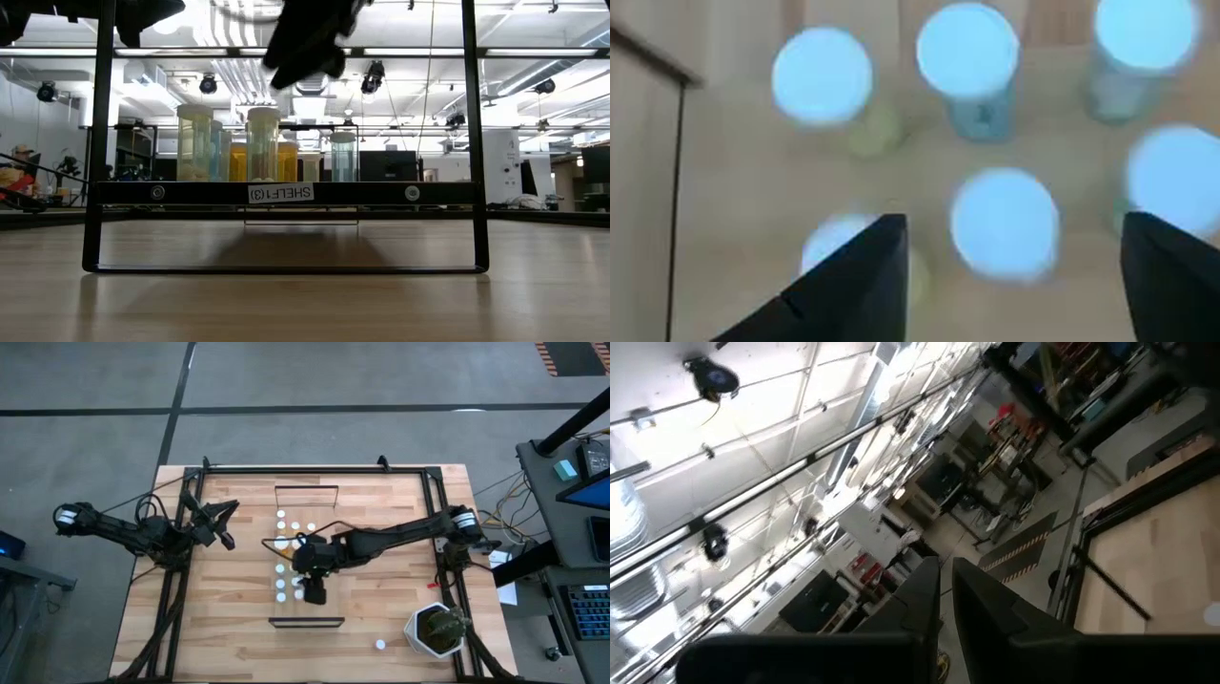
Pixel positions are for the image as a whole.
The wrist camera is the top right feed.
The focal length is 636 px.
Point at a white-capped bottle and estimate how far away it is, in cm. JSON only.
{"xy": [1003, 222], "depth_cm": 15.4}
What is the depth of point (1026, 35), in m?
0.278
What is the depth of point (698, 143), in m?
0.231
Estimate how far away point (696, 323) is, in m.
0.216
